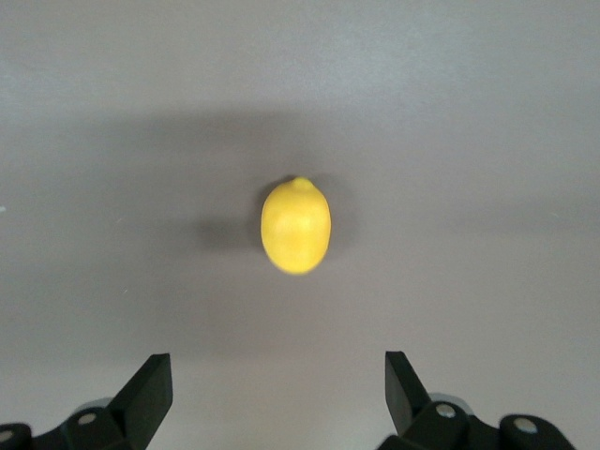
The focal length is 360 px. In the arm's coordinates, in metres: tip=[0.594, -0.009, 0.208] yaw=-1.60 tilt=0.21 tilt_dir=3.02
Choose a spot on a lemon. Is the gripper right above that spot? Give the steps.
Lemon: at (296, 217)
Spot straight below the gripper: (291, 237)
Error right in the image ~ 0.005 m
Error up in the image ~ 0.016 m
Image right, in the arm's axes = (cos(yaw), sin(yaw)) = (cos(-1.60), sin(-1.60)) = (-0.029, -1.000)
Image up, in the arm's axes = (-sin(yaw), cos(yaw)) = (1.000, -0.029)
Move = error right * image right + error up * image up = 0.005 * (-0.029, -1.000) + 0.016 * (1.000, -0.029) = (0.016, -0.005) m
Goal = tip + move = (0.594, -0.009) + (0.016, -0.005) = (0.610, -0.014) m
Distance to move = sqrt(0.016**2 + (-0.005)**2) = 0.017 m
Lined up (within 0.02 m)? 0.017 < 0.02, so yes
